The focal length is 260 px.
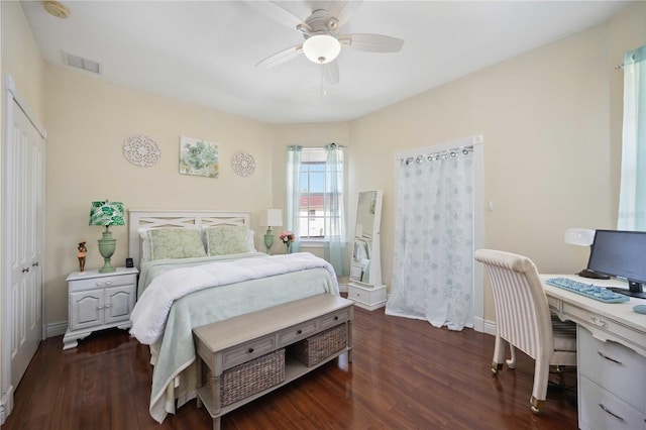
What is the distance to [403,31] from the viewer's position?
2201 mm

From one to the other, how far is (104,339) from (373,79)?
404 cm

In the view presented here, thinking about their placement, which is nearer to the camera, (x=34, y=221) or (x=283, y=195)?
(x=34, y=221)

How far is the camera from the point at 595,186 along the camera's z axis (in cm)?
219

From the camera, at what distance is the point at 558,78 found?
2359 millimetres

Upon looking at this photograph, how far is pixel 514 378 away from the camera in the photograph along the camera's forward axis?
2.04 metres

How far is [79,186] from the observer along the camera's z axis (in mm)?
2904

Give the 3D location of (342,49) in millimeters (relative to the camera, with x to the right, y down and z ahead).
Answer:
(185, -1548, 2441)

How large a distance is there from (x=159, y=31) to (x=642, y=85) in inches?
145

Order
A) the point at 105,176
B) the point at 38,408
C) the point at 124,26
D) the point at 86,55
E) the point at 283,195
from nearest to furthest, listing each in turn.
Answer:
the point at 38,408
the point at 124,26
the point at 86,55
the point at 105,176
the point at 283,195

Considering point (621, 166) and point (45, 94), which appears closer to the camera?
point (621, 166)

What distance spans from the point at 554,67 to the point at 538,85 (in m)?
0.17

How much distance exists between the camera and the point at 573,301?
5.08 ft

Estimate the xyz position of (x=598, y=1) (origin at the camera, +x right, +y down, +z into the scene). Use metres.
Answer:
(2.03, -1.58, 1.92)

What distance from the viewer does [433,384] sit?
77.7 inches

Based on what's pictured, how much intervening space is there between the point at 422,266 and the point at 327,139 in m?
2.54

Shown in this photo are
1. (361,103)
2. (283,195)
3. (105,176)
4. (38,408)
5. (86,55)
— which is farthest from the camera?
(283,195)

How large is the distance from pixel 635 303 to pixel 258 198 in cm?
412

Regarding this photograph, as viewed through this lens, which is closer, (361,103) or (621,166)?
(621,166)

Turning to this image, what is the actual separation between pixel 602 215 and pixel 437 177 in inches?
56.8

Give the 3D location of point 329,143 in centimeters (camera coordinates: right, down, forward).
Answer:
(11, -120, 438)

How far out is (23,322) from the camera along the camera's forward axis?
6.73ft

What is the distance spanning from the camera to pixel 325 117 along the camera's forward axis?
13.8ft
